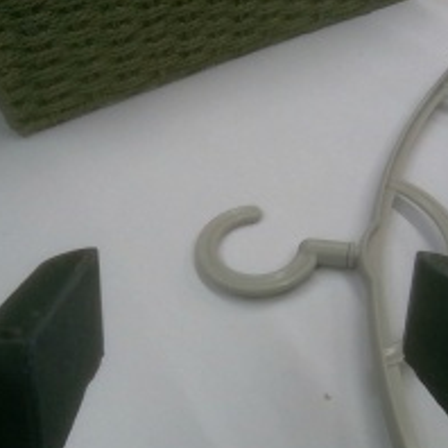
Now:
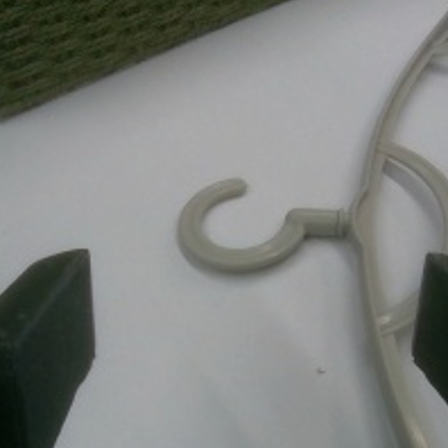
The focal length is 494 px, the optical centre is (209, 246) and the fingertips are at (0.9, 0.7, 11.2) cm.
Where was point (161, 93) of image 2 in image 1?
[182, 118]
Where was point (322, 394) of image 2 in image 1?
[328, 419]
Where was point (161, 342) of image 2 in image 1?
[175, 360]
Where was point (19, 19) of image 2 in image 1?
[51, 41]
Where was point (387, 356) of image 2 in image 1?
[392, 386]
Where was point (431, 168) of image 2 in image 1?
[438, 206]
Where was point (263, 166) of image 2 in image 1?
[278, 195]
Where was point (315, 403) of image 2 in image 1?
[321, 427]
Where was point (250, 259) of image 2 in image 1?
[263, 285]
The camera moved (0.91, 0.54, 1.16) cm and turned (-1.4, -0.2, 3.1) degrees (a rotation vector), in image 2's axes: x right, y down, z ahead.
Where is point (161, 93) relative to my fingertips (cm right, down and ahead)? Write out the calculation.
Same point in image 1: (182, 118)
Lens distortion: small
With the camera's turn undone = (182, 118) rotated by (1.4, 0.2, -3.1) degrees = (176, 107)
Disparity in x = 176 − 161 = 15 px
Pixels from centre = 176 − 209 = -33 px
Depth = (focal length × move right − pixels from centre × move ahead) ÷ disparity = (494 × 0.91 − (-33) × 1.16) ÷ 15 = (449.54 − (-38.28)) ÷ 15 = 487.82 ÷ 15 = 32.5 cm
Right of the camera = (x − centre x) × depth ÷ focal length = (161 − 209) × 32.5 ÷ 494 = -3.2 cm
Down from the camera = (y − centre y) × depth ÷ focal length = (93 − 246) × 32.5 ÷ 494 = -10.1 cm
Offset = (right, down, depth) − fingertips = (-3.2, -10.1, 32.5) − (0.9, 0.7, 11.2) = (-4.1, -10.8, 21.3) cm
Would closing now pinch that exact spot? no
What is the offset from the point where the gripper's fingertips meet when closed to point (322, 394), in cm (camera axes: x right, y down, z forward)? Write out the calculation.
Same point in image 1: (328, 419)
Lens distortion: small
With the camera's turn undone = (328, 419) rotated by (1.4, 0.2, -3.1) degrees = (338, 399)
Disparity in x = 338 − 322 = 16 px
Pixels from centre = 338 − 209 = 129 px
Depth = (focal length × move right − pixels from centre × move ahead) ÷ disparity = (494 × 0.91 − 129 × 1.16) ÷ 16 = (449.54 − 149.64) ÷ 16 = 299.9 ÷ 16 = 18.7 cm
Right of the camera = (x − centre x) × depth ÷ focal length = (322 − 209) × 18.7 ÷ 494 = 4.3 cm
Down from the camera = (y − centre y) × depth ÷ focal length = (394 − 246) × 18.7 ÷ 494 = 5.6 cm
Offset = (right, down, depth) − fingertips = (4.3, 5.6, 18.7) − (0.9, 0.7, 11.2) = (3.4, 4.9, 7.5) cm
Would closing now pinch that exact spot? no
